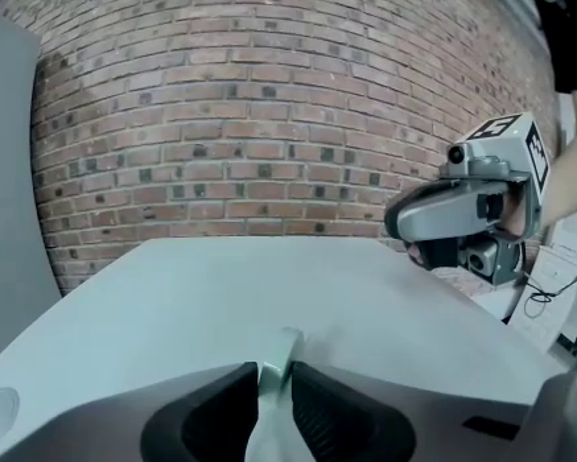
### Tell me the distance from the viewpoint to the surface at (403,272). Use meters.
approx. 0.338 meters

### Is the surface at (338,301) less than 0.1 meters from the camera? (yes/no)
no

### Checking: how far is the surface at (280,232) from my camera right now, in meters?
approx. 0.657 meters

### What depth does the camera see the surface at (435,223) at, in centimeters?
approx. 12.9 centimeters

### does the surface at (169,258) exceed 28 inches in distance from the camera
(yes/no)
no

